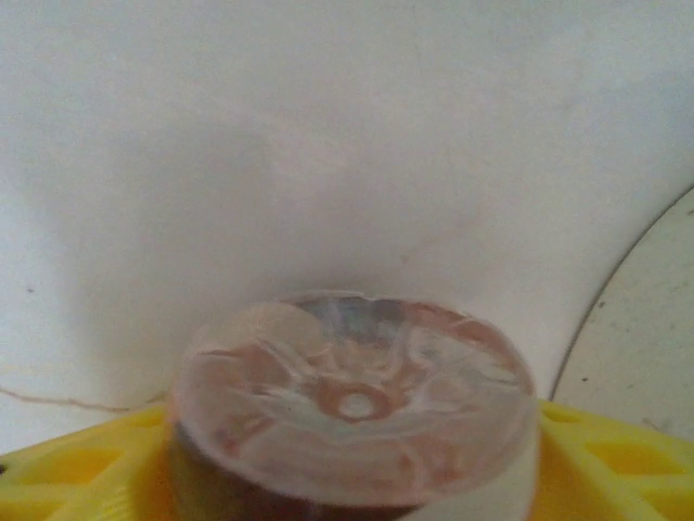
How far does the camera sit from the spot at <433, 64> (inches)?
Around 4.0 inches
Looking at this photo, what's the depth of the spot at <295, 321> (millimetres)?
Around 87 millimetres
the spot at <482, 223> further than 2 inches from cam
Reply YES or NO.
YES
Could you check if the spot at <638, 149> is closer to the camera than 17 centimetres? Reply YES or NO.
YES
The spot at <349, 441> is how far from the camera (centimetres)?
Around 6.3 centimetres
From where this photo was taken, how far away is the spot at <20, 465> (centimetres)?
Around 6.4 centimetres
